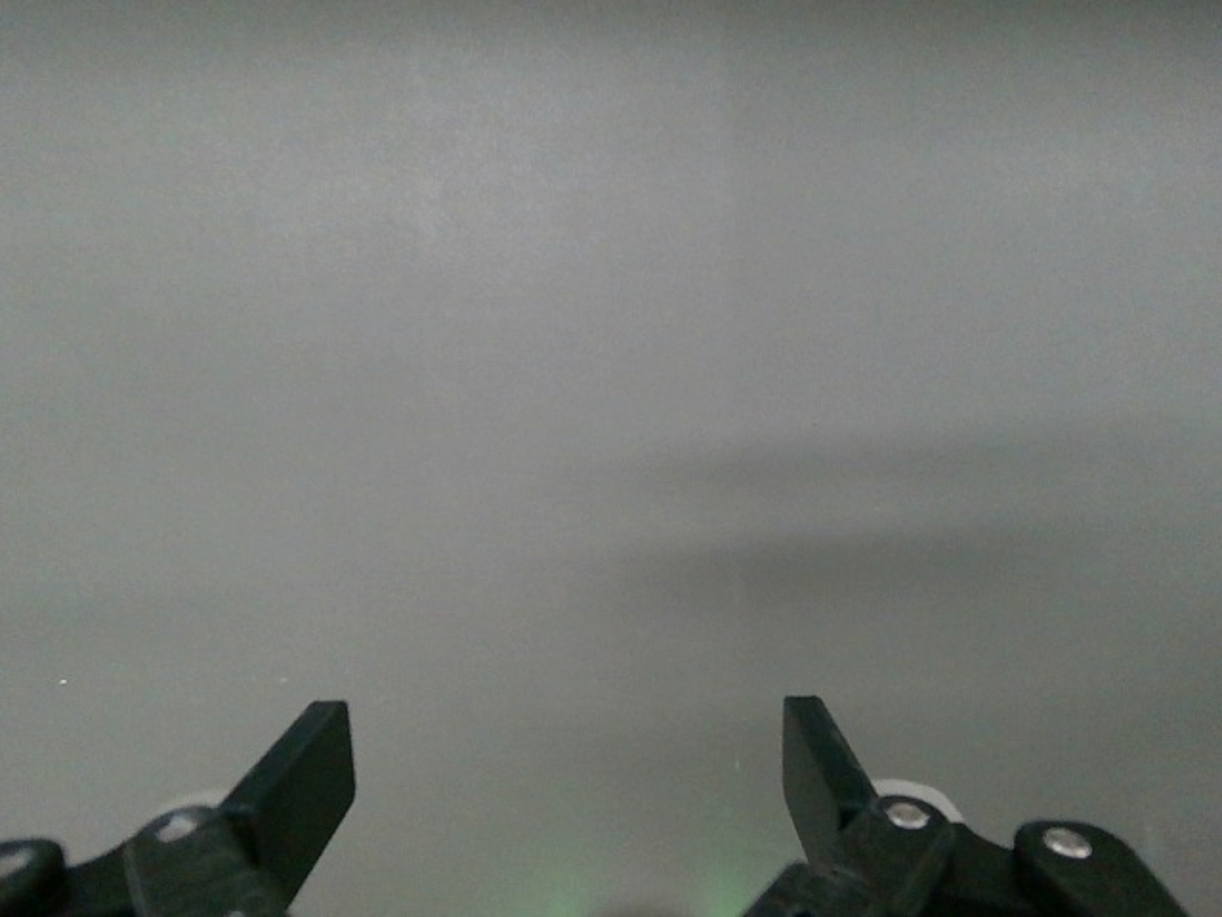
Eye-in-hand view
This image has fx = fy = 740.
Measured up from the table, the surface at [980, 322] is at 0 mm.
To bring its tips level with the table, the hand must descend 407 mm.
